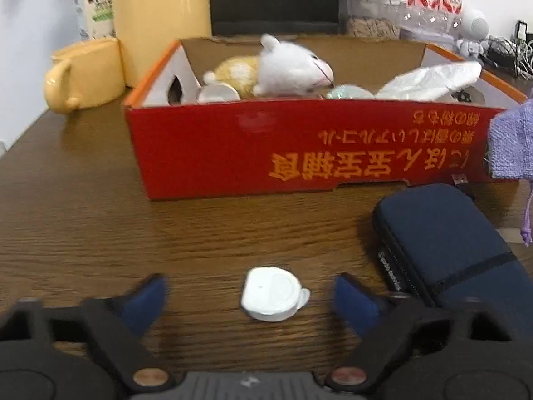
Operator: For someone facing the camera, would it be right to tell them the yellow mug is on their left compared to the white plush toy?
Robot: no
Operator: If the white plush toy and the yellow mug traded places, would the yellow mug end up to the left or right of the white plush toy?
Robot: right
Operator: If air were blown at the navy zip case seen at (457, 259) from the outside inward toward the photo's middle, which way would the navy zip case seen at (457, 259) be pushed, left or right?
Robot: left
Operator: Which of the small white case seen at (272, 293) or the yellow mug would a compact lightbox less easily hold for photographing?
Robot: the yellow mug
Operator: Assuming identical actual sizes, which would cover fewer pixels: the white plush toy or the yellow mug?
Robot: the yellow mug
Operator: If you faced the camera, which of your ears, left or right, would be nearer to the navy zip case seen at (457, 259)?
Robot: left
